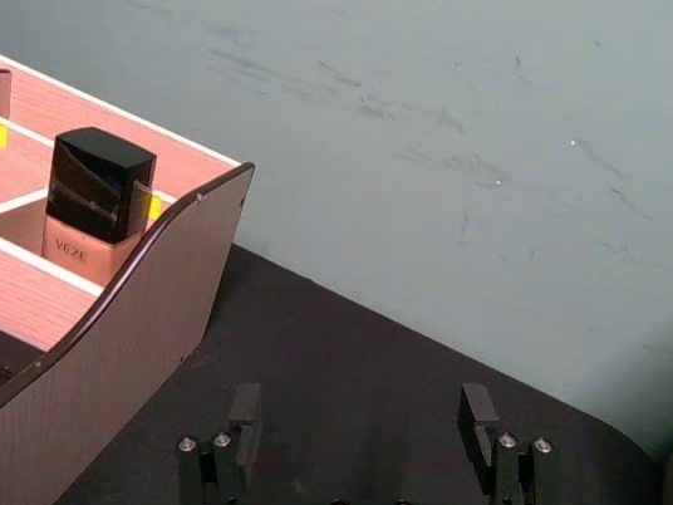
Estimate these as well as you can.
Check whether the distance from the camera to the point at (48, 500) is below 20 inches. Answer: yep
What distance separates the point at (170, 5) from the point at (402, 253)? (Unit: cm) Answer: 30.0 centimeters
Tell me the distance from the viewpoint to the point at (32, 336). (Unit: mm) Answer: 216 millimeters
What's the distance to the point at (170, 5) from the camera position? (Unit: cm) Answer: 42.5 centimeters
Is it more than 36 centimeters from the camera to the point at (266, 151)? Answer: yep
